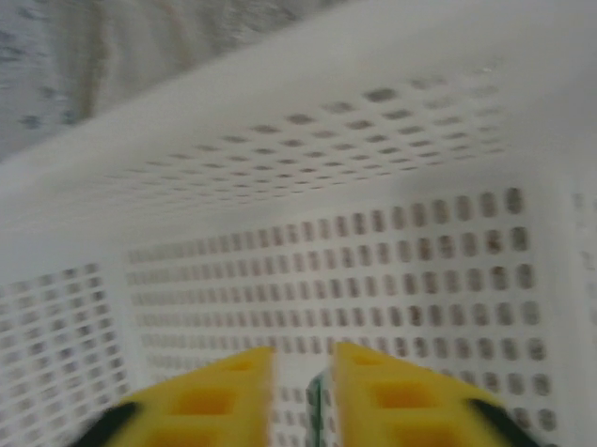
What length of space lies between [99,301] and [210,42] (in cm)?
19.6

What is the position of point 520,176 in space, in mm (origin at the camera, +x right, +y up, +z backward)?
(89, 19, -145)

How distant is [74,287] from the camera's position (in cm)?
25.7

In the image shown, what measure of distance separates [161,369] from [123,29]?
242 millimetres

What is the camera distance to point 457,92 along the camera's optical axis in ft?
0.276

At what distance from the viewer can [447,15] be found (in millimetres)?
62

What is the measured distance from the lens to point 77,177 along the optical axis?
0.127 metres

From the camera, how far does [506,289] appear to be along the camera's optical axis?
154 mm

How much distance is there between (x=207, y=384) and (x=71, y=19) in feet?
1.024

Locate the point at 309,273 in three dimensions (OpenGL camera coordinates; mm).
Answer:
(6, -27, -197)

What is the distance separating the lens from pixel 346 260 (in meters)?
0.186

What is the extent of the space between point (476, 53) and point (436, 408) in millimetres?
64

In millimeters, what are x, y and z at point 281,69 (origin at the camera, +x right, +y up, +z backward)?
(-4, 32, -76)

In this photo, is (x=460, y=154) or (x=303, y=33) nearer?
(x=303, y=33)

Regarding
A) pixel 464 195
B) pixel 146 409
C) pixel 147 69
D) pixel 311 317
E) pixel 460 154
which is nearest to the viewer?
pixel 146 409

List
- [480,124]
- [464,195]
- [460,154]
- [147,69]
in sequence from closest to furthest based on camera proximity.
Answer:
[480,124] < [460,154] < [464,195] < [147,69]

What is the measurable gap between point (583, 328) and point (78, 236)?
0.284m

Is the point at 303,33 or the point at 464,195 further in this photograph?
the point at 464,195

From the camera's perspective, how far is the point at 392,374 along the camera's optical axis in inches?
2.88

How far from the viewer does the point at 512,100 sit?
0.089 metres

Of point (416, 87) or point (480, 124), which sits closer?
point (416, 87)

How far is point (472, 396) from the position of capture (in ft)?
0.211

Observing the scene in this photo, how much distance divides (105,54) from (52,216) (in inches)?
5.42
